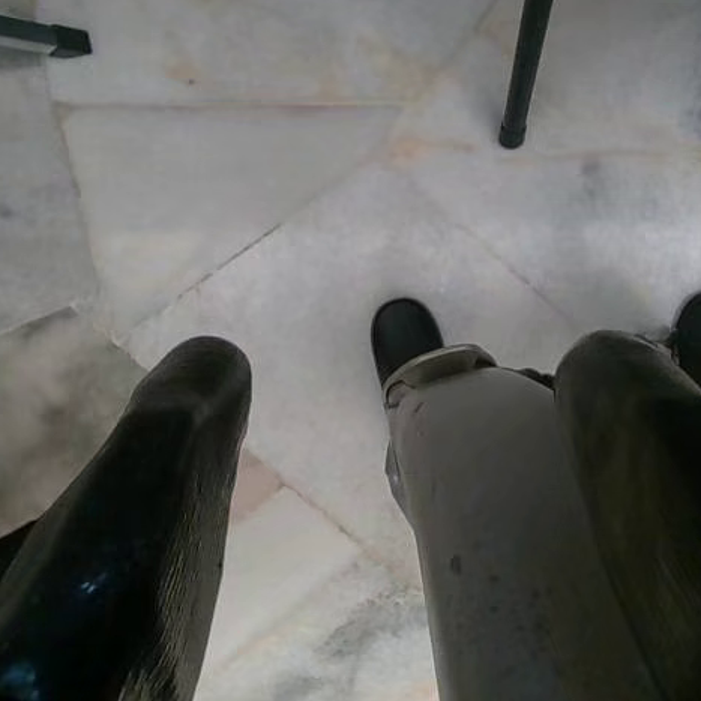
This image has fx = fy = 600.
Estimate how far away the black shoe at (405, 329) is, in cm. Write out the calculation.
Real size ≈ 6.7 cm
Endpoints: (372, 351), (431, 314)
Apparent size = sqrt((431 - 372)^2 + (351 - 314)^2) = 70 px
Distance from the camera = focal length * real size / apparent size = 600 * 6.7 / 70 = 57.4 cm
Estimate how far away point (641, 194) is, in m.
0.571
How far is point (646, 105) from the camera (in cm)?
56.1
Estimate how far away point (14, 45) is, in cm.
52.1
